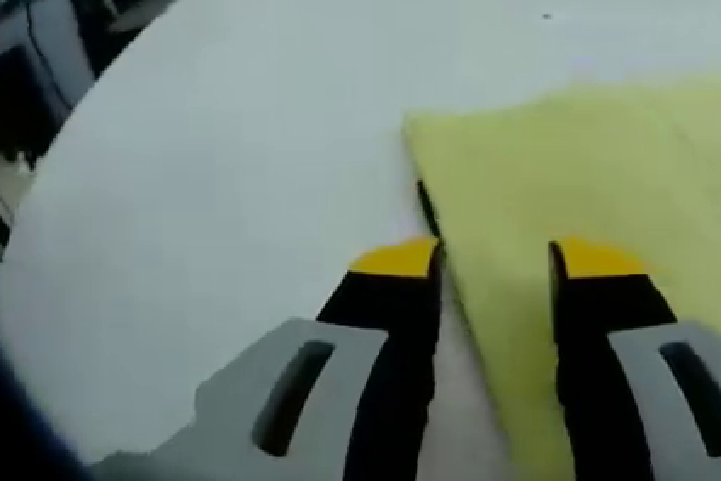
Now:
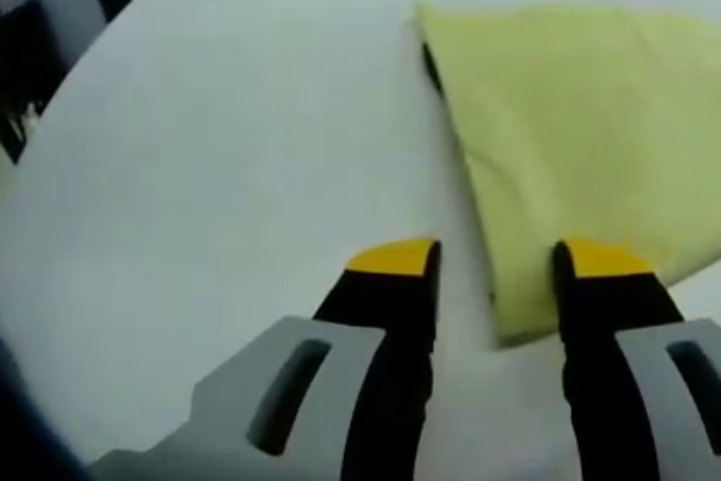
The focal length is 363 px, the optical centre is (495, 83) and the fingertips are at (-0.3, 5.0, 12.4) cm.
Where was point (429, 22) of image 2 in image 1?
[423, 148]
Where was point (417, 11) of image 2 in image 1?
[409, 125]
